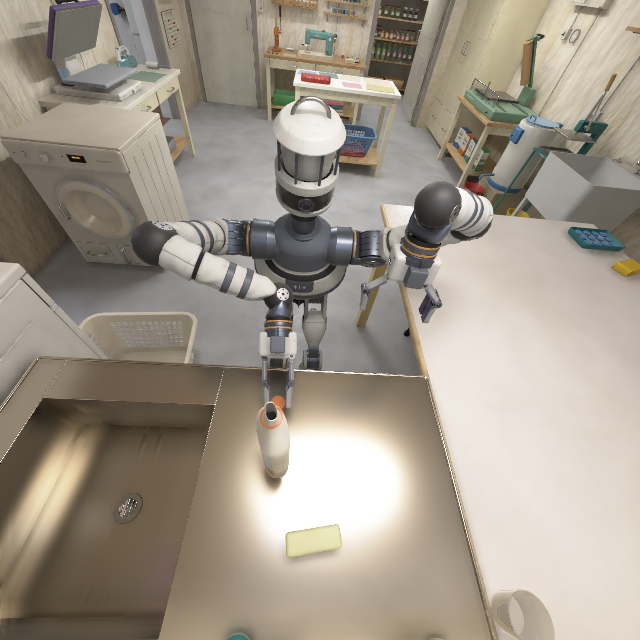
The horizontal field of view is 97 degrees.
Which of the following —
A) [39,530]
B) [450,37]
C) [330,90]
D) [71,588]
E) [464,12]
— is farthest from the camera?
[450,37]

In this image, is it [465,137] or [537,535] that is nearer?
[537,535]

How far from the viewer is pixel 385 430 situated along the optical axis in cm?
66.3

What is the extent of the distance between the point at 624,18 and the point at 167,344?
4293mm

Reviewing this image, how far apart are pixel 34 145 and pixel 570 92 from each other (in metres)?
4.269

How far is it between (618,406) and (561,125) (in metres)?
3.156

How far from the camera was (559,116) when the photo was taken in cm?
277.6

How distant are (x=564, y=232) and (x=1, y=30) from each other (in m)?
3.400

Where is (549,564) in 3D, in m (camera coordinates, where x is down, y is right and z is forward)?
(0.479, 0.449, 0.547)

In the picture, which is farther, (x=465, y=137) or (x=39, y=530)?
(x=465, y=137)

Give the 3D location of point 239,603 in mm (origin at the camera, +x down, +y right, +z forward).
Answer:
(468, -133, 462)

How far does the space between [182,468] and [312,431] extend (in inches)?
14.67

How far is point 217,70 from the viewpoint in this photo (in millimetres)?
4320

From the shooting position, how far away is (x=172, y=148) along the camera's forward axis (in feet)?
9.631

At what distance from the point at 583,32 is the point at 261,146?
11.290 feet

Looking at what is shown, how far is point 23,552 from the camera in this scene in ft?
1.970

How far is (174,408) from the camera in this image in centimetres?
67.8

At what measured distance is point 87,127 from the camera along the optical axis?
1630 mm

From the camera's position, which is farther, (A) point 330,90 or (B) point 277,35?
(B) point 277,35

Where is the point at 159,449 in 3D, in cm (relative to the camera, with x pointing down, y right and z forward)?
(34.7, -43.0, 74.8)

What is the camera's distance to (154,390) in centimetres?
66.7

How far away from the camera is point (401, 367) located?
1822 mm

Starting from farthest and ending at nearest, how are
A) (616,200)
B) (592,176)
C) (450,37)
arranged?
1. (450,37)
2. (592,176)
3. (616,200)
